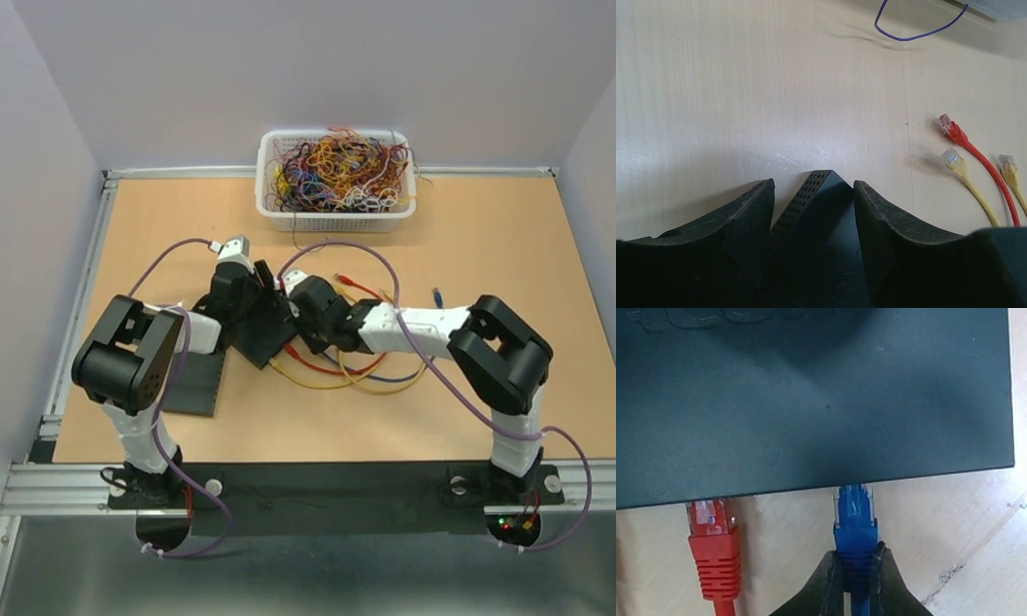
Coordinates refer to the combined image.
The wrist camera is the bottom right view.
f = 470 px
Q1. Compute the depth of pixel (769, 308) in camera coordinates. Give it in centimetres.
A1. 12.4 centimetres

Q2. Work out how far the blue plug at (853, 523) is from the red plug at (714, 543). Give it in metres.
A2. 0.043 metres

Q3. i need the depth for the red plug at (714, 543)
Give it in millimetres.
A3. 144 millimetres

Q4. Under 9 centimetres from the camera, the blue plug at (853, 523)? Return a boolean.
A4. false

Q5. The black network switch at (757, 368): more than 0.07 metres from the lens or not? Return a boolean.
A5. true

